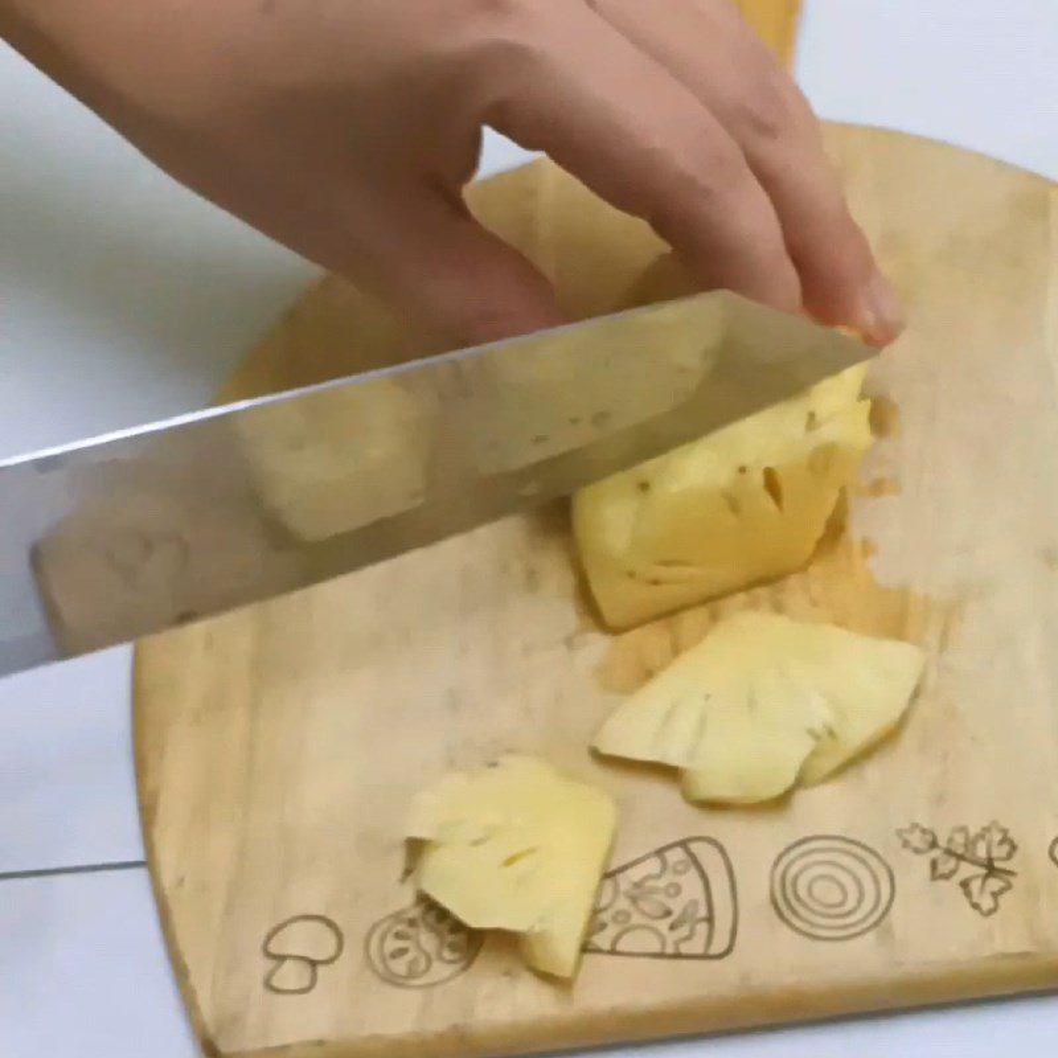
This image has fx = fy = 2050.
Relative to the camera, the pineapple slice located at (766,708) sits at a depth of forty-four centimetres.
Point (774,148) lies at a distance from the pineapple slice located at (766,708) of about thirteen centimetres.
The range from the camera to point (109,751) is forty-seven centimetres.
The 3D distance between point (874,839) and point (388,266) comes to seventeen centimetres.
